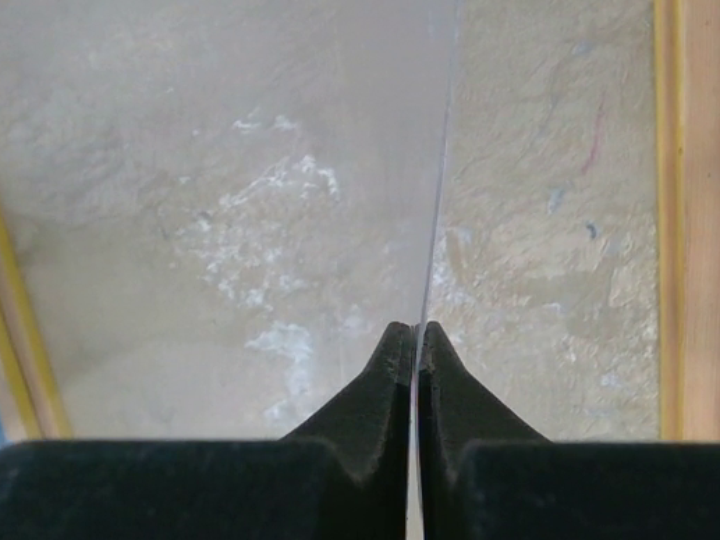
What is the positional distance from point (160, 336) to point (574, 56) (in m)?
0.219

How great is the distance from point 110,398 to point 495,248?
0.213m

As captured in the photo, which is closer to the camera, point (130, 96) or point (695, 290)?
point (695, 290)

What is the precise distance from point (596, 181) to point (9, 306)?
0.921 feet

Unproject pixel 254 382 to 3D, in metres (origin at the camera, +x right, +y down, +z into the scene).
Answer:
(-0.048, 0.052, 0.286)

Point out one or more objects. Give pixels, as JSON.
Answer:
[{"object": "clear pane", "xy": [237, 137]}]

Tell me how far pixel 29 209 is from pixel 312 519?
31.1 cm

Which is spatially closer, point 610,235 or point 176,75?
point 610,235

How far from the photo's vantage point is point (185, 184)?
0.267m

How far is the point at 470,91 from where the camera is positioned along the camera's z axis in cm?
21.5

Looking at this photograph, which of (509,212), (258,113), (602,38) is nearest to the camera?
(602,38)

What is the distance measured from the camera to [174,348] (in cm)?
29.6

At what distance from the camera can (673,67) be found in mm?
189

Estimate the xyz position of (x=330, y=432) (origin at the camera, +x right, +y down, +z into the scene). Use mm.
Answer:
(-4, 21, 81)

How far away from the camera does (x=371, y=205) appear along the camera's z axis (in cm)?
24.1

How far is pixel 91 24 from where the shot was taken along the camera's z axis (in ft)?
0.850

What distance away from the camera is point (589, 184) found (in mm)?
210

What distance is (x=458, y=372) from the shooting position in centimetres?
10.6
